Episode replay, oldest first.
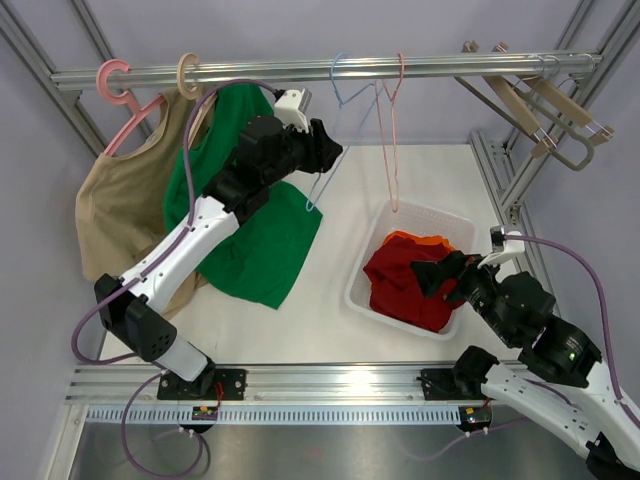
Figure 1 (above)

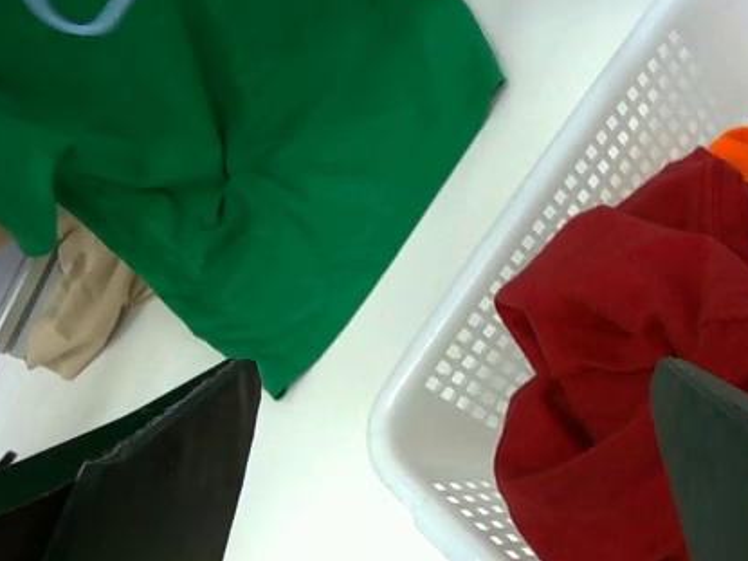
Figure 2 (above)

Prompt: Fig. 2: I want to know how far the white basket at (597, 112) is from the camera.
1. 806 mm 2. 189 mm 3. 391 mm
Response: 3.

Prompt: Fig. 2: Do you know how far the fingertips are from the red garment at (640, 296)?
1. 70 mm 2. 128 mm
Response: 2.

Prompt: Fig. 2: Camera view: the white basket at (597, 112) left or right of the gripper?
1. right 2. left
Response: 1.

